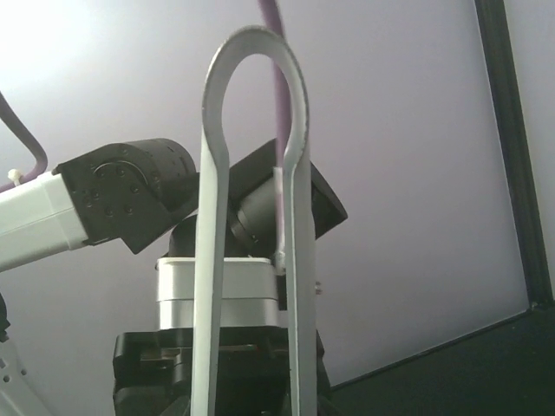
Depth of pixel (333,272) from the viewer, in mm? 700 millimetres
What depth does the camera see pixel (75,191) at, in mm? 225 millimetres
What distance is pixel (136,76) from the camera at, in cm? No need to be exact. 58 centimetres
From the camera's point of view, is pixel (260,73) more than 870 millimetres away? No
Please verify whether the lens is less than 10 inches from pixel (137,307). No
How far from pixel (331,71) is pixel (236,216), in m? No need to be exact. 0.51 metres
